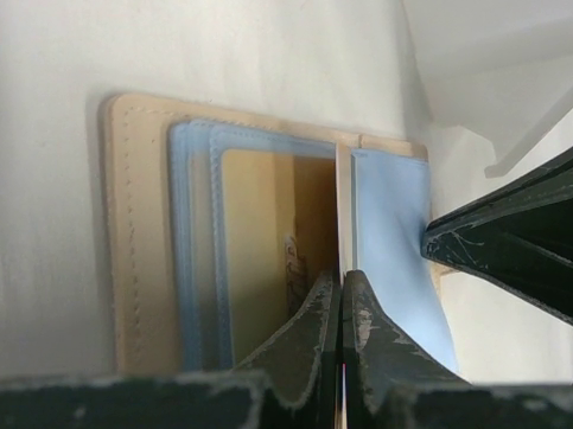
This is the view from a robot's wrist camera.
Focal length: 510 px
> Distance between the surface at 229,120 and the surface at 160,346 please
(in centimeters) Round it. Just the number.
6
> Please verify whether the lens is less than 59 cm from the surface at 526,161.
yes
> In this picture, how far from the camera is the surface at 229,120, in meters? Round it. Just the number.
0.14
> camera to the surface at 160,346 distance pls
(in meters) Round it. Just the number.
0.12
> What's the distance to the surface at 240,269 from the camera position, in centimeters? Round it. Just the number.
13
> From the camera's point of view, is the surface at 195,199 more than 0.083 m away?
yes
